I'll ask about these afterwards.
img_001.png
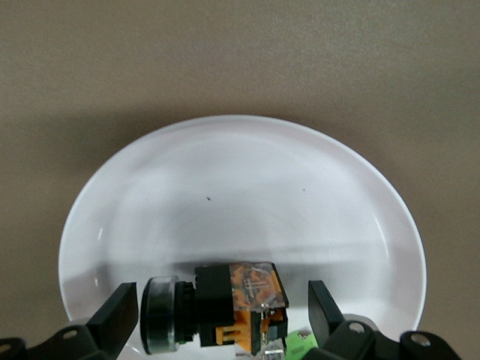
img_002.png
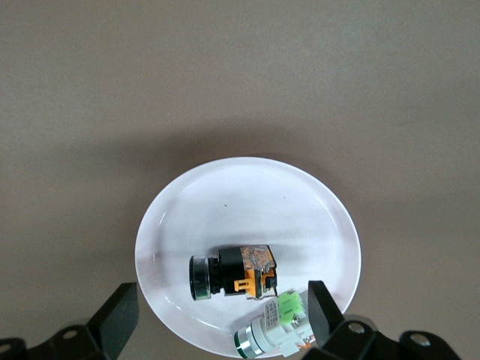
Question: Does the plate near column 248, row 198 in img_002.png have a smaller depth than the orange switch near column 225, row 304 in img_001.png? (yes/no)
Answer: No.

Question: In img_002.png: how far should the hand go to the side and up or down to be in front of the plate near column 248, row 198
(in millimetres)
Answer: 17 right and 36 up

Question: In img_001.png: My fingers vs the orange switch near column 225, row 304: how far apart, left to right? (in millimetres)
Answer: 3 right

